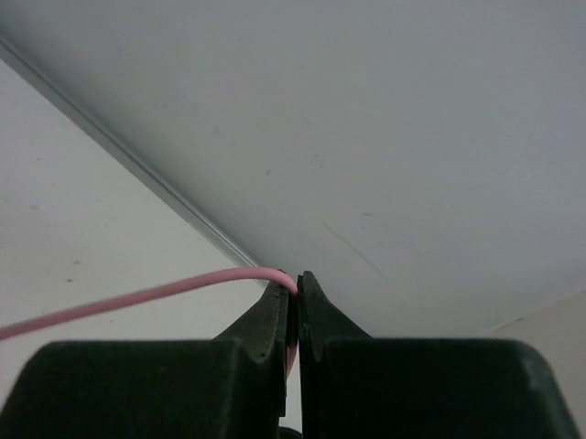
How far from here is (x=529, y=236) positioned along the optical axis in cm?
56.9

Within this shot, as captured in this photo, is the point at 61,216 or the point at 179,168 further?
the point at 179,168

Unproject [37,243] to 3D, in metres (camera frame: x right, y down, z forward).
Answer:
(-0.316, 0.026, 0.432)

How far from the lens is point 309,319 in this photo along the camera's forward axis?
91 millimetres

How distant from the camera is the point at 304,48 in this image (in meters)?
0.503

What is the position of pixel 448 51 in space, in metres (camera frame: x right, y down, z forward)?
(0.196, -0.222, 0.465)

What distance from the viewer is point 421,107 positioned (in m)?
0.507

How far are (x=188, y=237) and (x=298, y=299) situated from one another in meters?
0.520

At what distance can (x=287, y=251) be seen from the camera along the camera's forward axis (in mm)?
694

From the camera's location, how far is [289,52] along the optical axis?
51.1 cm

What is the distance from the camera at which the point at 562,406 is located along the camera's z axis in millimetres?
31

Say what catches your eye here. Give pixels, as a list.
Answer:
- thin pink cable (138, 296)

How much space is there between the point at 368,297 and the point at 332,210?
0.662 ft

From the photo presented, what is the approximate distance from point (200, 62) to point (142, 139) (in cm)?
18.5

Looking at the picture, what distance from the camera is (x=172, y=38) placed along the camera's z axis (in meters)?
0.538

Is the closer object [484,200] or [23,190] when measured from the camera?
[23,190]

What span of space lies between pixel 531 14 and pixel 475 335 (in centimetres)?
54.5

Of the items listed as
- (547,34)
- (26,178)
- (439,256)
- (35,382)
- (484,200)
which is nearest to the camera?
(35,382)
